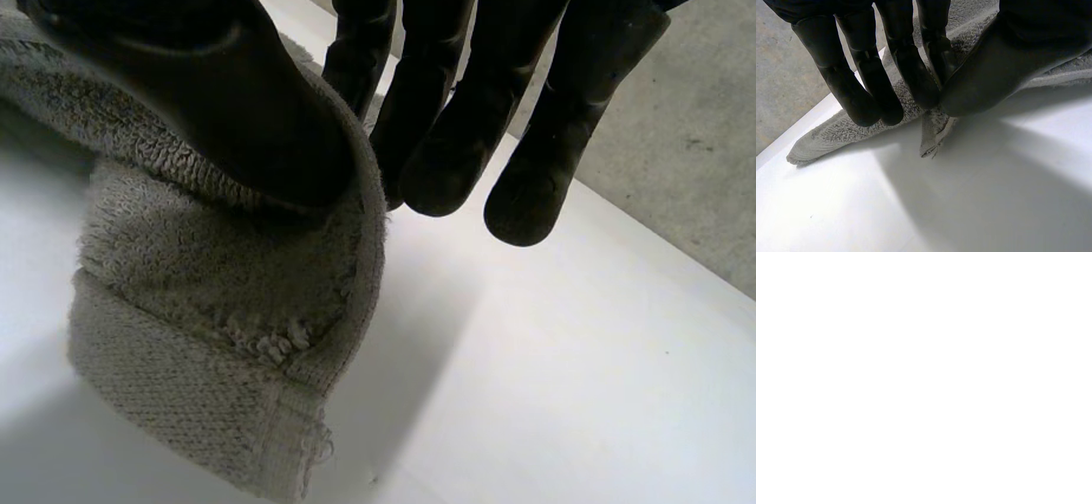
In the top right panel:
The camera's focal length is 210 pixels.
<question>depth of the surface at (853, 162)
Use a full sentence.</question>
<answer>Relative to the camera, the surface at (853, 162) sits at a depth of 8.1 inches.</answer>
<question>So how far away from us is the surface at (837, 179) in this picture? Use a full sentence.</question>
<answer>In this image, the depth of the surface at (837, 179) is roughly 7.9 inches.</answer>
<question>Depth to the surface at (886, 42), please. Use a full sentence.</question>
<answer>The camera sees the surface at (886, 42) at a depth of 23.3 inches.</answer>
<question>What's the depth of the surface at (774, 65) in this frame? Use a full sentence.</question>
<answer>The distance from the camera to the surface at (774, 65) comes out to 19.4 inches.</answer>
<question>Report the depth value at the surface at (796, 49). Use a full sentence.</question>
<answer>Along the camera's viewing axis, the surface at (796, 49) is 19.8 inches out.</answer>
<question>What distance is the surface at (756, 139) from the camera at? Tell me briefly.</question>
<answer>The camera depth at the surface at (756, 139) is 20.7 inches.</answer>
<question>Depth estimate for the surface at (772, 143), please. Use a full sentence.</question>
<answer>The range from the camera to the surface at (772, 143) is 21.2 inches.</answer>
